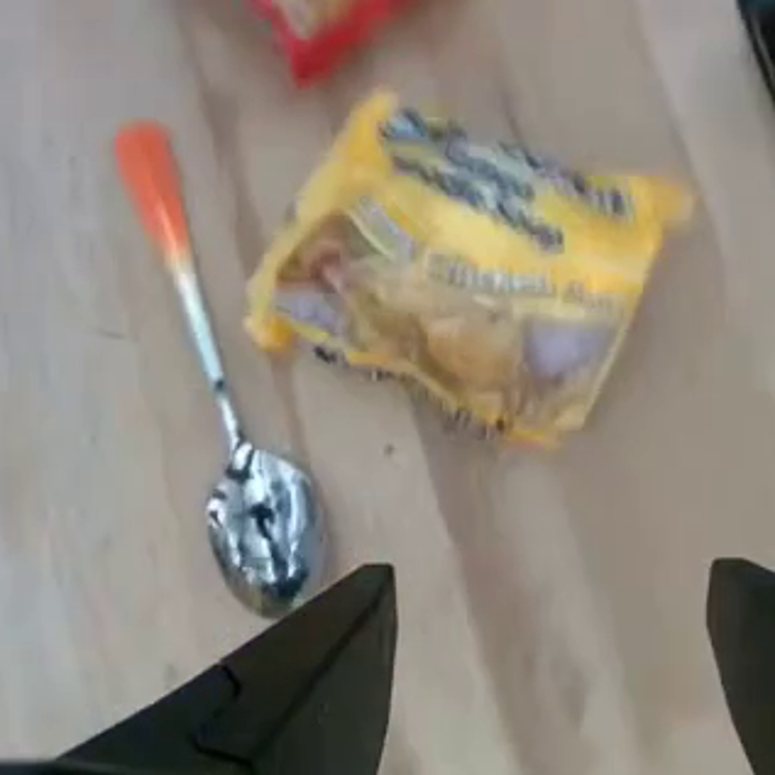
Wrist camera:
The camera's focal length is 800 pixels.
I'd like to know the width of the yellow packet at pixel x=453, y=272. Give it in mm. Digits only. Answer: 125
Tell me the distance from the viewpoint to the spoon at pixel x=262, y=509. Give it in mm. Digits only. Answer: 274
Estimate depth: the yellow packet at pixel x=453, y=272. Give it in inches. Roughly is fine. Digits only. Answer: 11
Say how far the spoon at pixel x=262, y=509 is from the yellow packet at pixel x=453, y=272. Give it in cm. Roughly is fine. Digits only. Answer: 10
